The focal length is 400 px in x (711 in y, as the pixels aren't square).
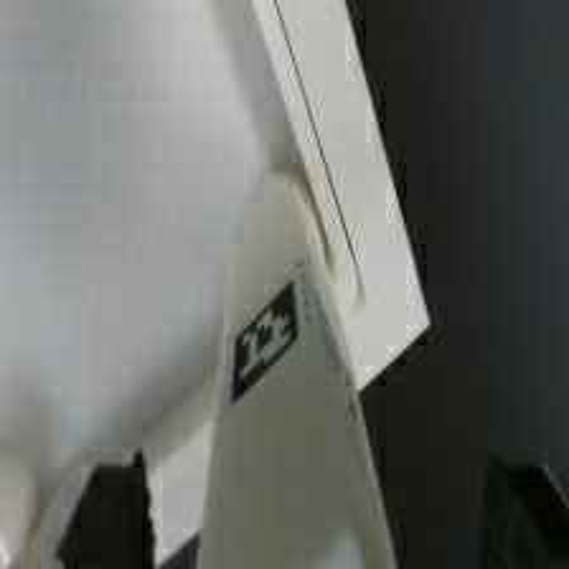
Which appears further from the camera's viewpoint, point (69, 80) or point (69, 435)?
point (69, 435)

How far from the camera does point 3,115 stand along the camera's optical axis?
6.71 inches

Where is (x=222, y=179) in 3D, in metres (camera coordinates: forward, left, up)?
(0.182, 0.030, 0.026)

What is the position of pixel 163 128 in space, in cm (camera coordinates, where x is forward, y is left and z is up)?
(17.6, 5.5, 3.7)

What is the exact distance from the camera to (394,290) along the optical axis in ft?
0.563

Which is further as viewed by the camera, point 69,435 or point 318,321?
point 69,435

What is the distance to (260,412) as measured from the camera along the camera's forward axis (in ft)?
0.316

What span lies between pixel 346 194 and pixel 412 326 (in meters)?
0.046

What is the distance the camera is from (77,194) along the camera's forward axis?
180mm

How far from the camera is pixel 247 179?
0.600ft

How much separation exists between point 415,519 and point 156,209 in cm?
17.5

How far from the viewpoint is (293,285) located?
11.9 cm

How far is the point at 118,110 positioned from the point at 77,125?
0.059ft

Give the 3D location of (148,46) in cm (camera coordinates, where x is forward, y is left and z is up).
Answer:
(16.8, 5.8, 5.5)

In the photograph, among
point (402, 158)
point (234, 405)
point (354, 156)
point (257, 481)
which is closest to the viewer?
point (257, 481)

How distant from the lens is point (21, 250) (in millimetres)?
184

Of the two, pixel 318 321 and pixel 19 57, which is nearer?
pixel 318 321

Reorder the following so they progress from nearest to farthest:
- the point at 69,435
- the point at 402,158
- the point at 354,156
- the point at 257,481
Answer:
the point at 257,481 < the point at 354,156 < the point at 402,158 < the point at 69,435

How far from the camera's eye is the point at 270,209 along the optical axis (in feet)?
0.530

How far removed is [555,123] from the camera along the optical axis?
186mm

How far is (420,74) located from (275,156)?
0.220ft

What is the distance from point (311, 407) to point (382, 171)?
0.292ft

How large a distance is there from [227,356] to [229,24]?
86 millimetres
